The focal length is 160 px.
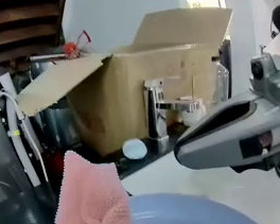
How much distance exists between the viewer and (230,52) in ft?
5.248

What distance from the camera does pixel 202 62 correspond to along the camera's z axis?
0.621 meters

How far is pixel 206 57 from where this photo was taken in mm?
627

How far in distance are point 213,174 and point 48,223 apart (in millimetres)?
329

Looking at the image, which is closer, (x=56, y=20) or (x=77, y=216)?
(x=77, y=216)

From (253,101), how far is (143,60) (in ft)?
1.114

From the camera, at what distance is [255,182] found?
268 mm

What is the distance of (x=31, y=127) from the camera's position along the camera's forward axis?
110.9 centimetres

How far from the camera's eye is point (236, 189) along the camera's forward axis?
0.258m

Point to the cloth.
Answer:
(92, 202)

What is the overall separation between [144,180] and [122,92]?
0.815 feet

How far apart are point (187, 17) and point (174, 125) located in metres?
0.656

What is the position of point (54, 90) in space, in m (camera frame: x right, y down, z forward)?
(-0.197, -0.058, 0.351)

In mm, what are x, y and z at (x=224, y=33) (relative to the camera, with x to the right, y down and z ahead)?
(387, -370, 720)

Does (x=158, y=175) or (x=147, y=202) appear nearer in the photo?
(x=147, y=202)

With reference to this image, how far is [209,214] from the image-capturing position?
17.1cm

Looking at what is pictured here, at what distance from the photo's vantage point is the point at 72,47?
71.9 centimetres

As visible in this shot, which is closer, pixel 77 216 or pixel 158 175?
pixel 77 216
